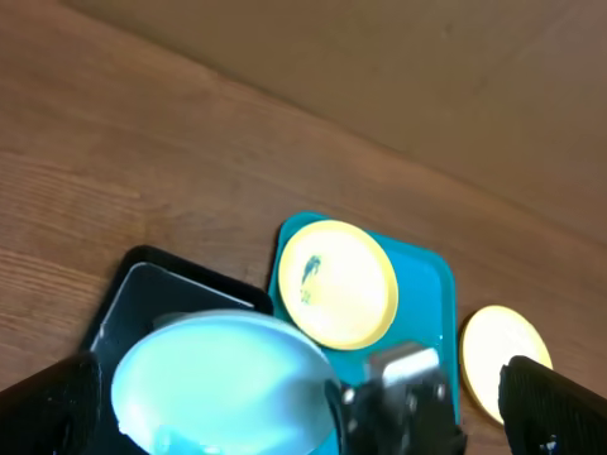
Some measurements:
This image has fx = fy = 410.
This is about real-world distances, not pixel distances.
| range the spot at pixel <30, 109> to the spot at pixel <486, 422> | 771 mm. |
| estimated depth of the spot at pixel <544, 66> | 574 mm. |
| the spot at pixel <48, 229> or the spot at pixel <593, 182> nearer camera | The spot at pixel <48, 229>. |
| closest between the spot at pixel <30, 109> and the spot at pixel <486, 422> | The spot at pixel <30, 109>. |
